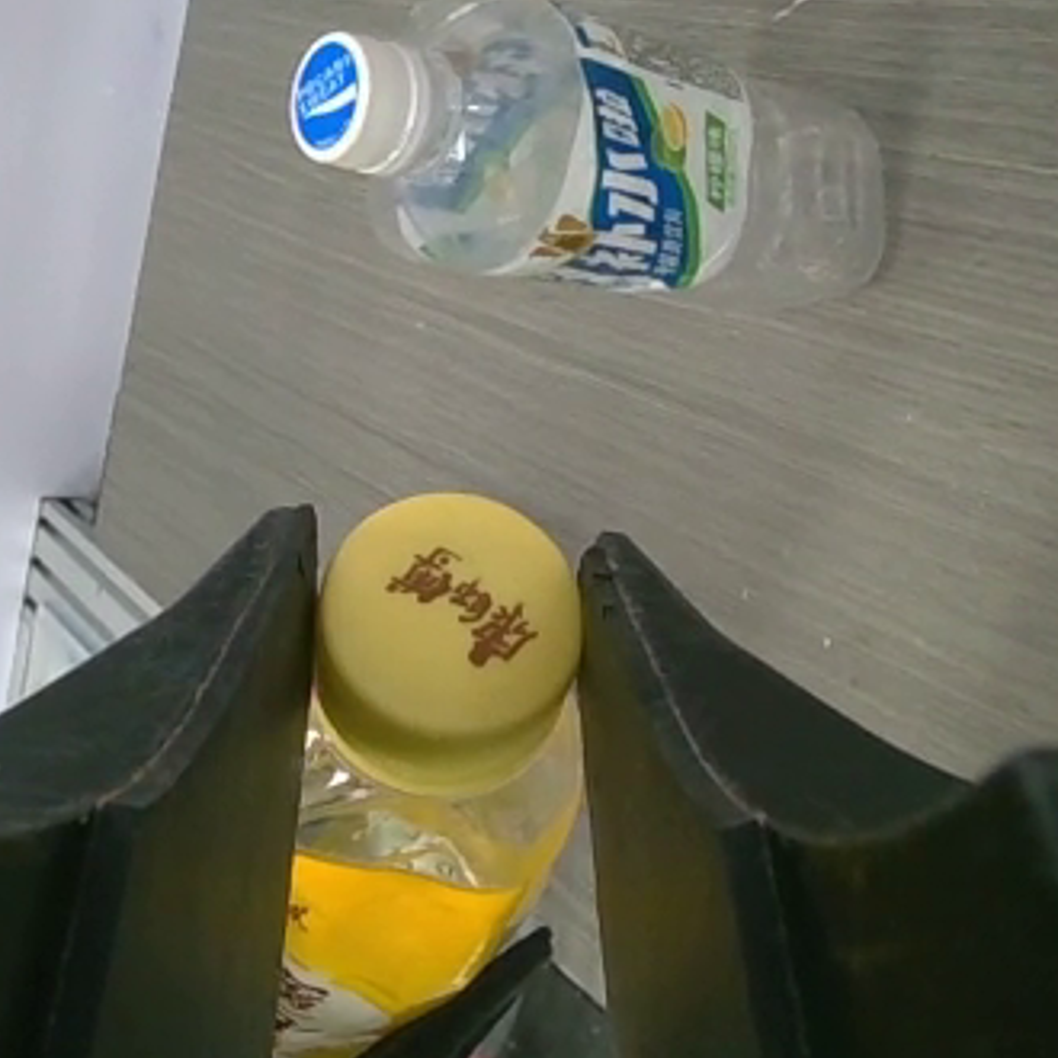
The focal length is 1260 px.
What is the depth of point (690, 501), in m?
0.451
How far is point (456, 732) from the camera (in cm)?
12.6
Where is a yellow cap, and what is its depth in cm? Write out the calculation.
Pixel: (447, 665)
Edges: (448, 495), (448, 793)
Size in pixels = 793 − 495 = 298 px
Actual size ≈ 3.1 cm
Distance = focal length × actual size ÷ size in pixels = 1260 × 3.1 ÷ 298 = 13.1 cm
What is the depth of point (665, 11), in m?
0.467
